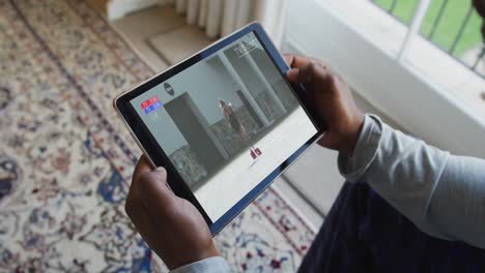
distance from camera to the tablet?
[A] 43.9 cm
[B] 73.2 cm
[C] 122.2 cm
B
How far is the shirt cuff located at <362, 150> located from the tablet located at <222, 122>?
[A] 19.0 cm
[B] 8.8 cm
A
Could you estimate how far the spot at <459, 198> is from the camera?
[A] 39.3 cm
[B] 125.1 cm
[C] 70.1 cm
C
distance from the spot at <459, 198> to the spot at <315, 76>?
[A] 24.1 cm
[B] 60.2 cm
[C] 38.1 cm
A
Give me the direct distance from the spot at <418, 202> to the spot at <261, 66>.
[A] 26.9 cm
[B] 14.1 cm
A
